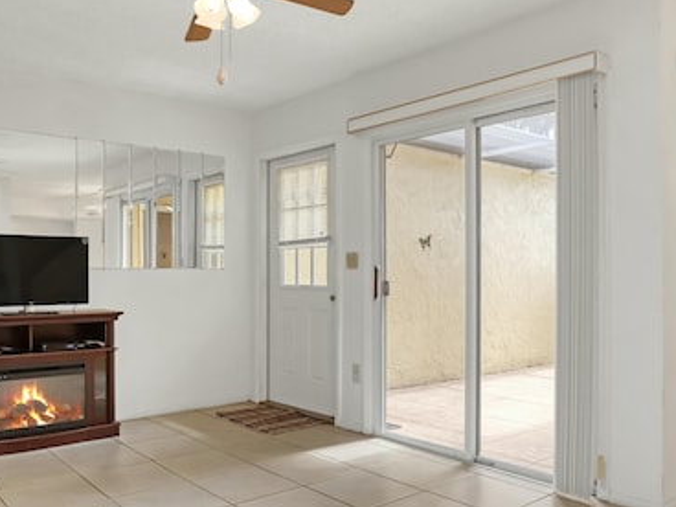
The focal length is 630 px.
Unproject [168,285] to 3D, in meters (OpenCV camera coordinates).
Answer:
(-1.43, 0.27, 5.15)

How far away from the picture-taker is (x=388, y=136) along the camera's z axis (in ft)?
15.0

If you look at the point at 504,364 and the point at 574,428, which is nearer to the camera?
the point at 574,428

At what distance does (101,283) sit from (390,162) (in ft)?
7.94

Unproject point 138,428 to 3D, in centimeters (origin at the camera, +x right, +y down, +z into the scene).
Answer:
(-152, 133, 462)

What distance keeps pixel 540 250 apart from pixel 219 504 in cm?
458

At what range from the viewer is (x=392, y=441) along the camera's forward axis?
4.47 metres

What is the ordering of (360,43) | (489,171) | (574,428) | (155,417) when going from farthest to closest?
1. (489,171)
2. (155,417)
3. (360,43)
4. (574,428)

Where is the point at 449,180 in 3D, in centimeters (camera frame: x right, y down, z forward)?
(84, -55, 493)

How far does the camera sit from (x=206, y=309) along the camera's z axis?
5.39 m

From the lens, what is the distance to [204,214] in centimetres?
547

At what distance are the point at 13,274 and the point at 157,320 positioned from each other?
1236 mm

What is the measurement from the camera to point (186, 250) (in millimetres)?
5300

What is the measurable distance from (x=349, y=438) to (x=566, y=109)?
8.58 ft

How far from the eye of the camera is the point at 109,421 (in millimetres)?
4423

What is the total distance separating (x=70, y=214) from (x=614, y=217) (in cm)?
365

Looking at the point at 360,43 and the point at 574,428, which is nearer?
the point at 574,428

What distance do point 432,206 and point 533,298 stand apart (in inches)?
82.9

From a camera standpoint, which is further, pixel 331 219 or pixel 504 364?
pixel 504 364

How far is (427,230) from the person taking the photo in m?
5.38

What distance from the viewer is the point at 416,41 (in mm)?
4095

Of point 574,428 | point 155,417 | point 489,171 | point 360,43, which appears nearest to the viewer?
point 574,428

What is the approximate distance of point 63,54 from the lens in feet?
13.5
